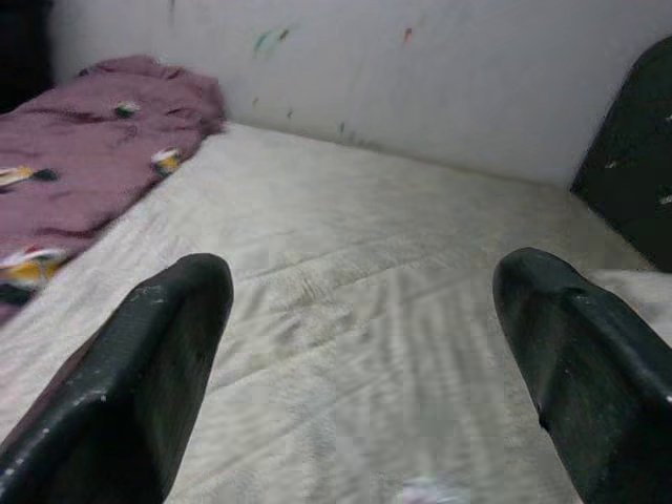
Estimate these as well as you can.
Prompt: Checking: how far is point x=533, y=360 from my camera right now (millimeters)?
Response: 86 mm from the camera.

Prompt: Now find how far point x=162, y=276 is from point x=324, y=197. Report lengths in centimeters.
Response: Around 97.4 cm.

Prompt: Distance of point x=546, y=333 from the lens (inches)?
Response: Looks like 3.2 in.

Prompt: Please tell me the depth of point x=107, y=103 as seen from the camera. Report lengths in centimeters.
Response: It's roughly 112.6 cm from the lens.

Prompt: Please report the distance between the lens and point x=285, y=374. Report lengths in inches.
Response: Maybe 22.5 in.

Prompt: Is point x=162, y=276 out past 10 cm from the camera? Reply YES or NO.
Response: NO

